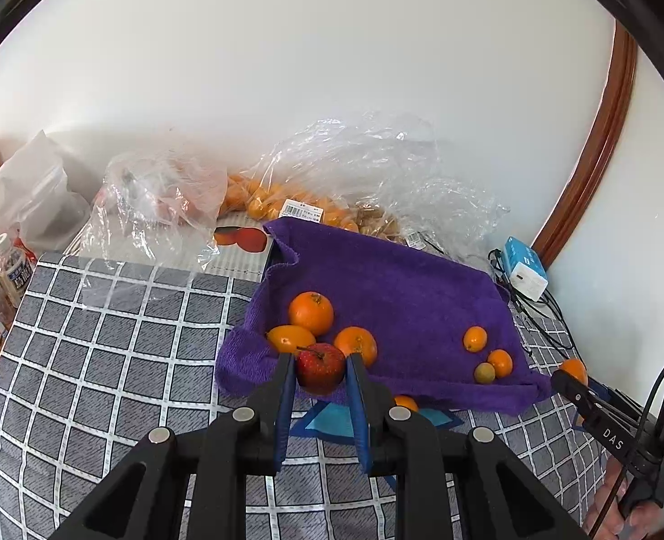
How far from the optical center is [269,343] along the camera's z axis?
21.3 cm

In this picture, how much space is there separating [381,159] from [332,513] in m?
0.449

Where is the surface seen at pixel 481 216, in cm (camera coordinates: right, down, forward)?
(25.7, -9.6, 42.6)

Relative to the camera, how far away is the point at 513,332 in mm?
314

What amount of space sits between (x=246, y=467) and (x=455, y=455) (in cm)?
5.9

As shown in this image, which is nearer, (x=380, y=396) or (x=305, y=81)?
(x=380, y=396)

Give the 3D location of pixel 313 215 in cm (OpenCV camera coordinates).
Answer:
(-2.6, -7.6, 38.6)

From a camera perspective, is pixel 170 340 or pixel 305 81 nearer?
pixel 170 340

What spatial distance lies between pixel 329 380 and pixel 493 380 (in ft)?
0.841

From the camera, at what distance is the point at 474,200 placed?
0.414 m

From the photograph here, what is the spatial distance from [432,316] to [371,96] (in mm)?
346

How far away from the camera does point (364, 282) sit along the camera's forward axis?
343 mm

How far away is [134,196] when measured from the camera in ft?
0.858

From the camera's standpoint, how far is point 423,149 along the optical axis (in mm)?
431

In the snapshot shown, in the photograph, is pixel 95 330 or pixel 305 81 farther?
pixel 305 81

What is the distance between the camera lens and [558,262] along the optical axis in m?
0.559

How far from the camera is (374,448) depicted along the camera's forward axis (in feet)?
0.215

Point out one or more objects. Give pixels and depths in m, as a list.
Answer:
- bedcover (97, 360): 0.168 m
- small red apple (320, 367): 0.106 m
